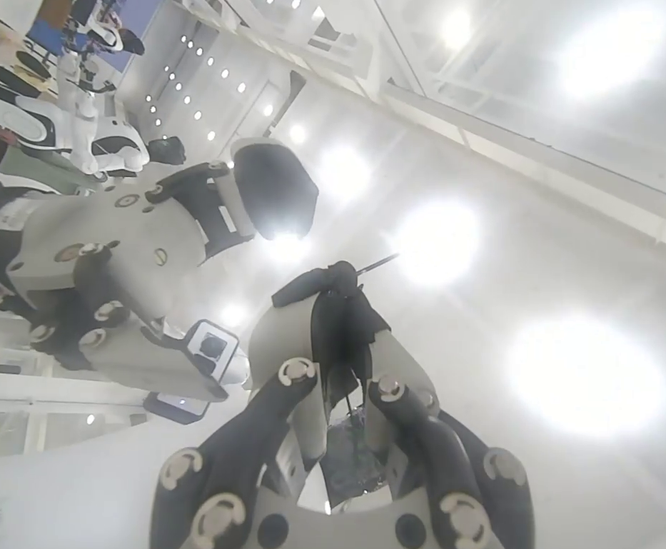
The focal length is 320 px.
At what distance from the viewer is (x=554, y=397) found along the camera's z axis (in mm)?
3516

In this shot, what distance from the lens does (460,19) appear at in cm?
457.2

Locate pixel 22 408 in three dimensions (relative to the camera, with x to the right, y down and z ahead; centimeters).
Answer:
(-484.7, 213.6, 508.1)

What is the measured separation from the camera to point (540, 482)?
3.404m

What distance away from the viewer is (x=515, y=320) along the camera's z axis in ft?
12.547

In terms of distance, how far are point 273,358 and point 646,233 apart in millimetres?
4294

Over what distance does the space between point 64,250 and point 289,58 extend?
24.031 ft

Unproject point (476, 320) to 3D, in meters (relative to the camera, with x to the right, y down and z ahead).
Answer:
(1.914, 0.622, 4.074)

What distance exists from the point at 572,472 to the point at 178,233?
4.794 meters

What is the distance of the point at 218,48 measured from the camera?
731.9 cm

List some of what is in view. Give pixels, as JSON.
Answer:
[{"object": "zip tie", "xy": [377, 263]}]

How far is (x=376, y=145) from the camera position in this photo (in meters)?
5.289

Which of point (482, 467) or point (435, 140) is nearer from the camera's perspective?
point (482, 467)

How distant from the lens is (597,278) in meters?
3.391

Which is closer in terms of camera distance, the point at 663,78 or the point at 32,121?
the point at 32,121

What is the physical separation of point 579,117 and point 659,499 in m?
4.050

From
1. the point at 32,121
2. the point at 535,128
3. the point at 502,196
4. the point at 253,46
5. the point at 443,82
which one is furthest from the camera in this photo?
the point at 253,46

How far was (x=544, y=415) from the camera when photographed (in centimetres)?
353.5
